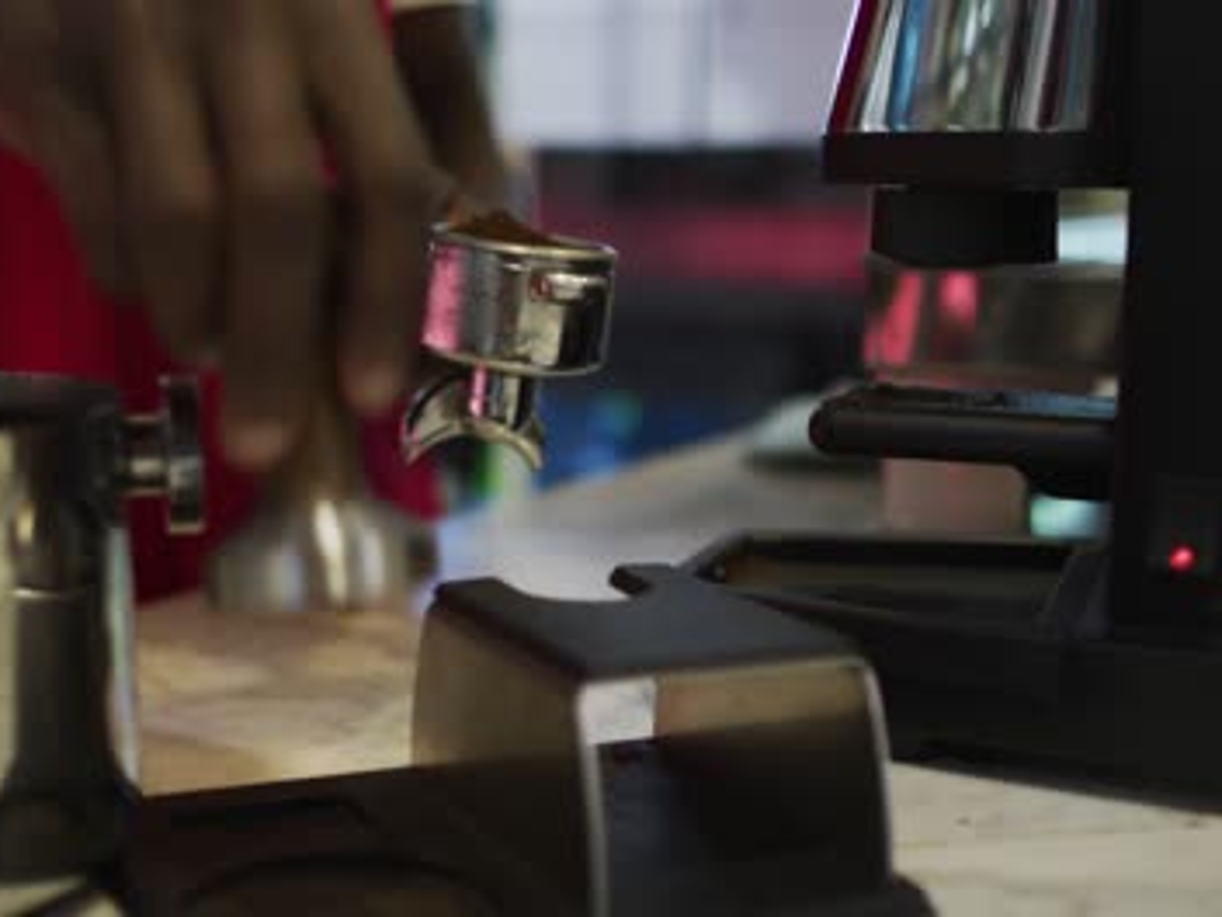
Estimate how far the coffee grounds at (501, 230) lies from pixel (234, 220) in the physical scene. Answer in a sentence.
The coffee grounds at (501, 230) lie at a distance from pixel (234, 220) of about 10.1 centimeters.

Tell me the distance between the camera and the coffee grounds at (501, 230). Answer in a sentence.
The estimated depth of the coffee grounds at (501, 230) from the camera is 93.1 centimeters.

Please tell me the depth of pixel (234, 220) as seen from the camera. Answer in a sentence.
The camera's distance to pixel (234, 220) comes out to 89.2 centimeters.

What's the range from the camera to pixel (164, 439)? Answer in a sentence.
The camera is separated from pixel (164, 439) by 92.4 centimeters.

